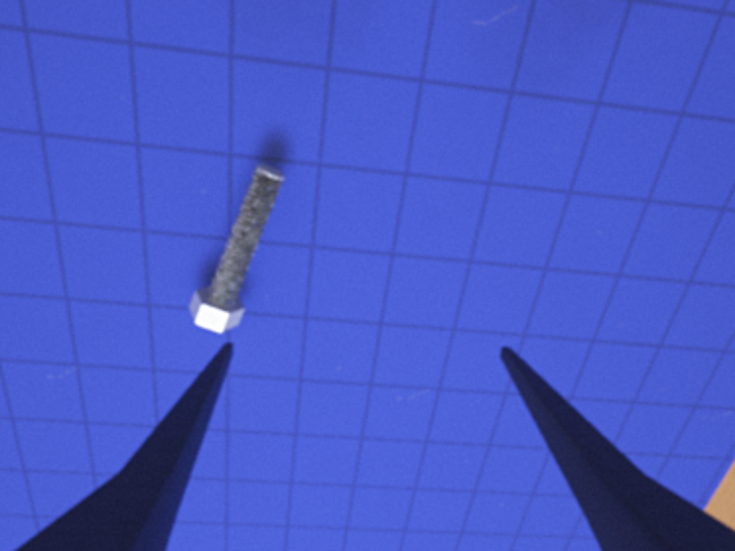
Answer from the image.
How far away from the viewer does the spot at pixel [227, 109] sit? A rough figure will do.
Depth: 16 centimeters.
The spot at pixel [560, 302] or the bolt at [237, 254]: which one is farther away from the camera?
My answer is the spot at pixel [560, 302].
Give the 3D distance separating the bolt at [237, 254] and the spot at pixel [227, 109]. A rough figure will do.
Best guess: 6 centimeters.
Where along the depth axis is the spot at pixel [690, 339], counting from the camera? A rough figure will do.
I'd estimate 22 centimeters.
what depth is the spot at pixel [164, 81] at
A rough figure will do.
I'd say 16 centimeters.
distance the spot at pixel [560, 302] and the spot at pixel [381, 136]
A rough figure will do.
I get 11 centimeters.
